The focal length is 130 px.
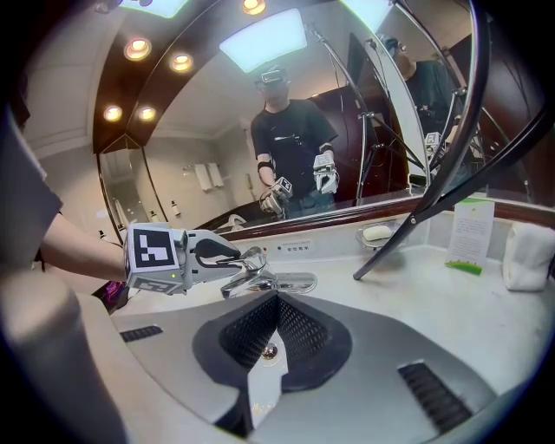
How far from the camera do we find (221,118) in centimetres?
145.6

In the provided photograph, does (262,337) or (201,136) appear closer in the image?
(262,337)

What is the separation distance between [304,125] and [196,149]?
1.607 m

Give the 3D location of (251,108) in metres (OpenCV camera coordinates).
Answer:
(-0.388, -1.609, 1.455)

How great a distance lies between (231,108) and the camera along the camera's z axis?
1353mm

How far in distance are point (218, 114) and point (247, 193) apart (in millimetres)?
1226

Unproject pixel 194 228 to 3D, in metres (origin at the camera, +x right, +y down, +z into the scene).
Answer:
(-1.022, 0.050, 1.433)

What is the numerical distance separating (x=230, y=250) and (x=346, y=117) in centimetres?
152.9

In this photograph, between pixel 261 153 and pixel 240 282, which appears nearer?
pixel 240 282

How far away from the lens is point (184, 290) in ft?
0.557

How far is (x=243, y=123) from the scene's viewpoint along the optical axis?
159.6 cm

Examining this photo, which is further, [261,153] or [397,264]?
[261,153]

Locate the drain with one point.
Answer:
[270,351]

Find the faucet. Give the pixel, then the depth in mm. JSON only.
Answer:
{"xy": [264, 280], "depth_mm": 305}

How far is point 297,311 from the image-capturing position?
8.1 centimetres

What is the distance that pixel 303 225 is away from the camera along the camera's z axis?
1.101 feet

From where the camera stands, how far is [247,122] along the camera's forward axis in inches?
62.28

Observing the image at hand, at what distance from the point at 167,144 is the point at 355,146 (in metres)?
2.125

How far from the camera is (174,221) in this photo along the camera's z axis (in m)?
1.218
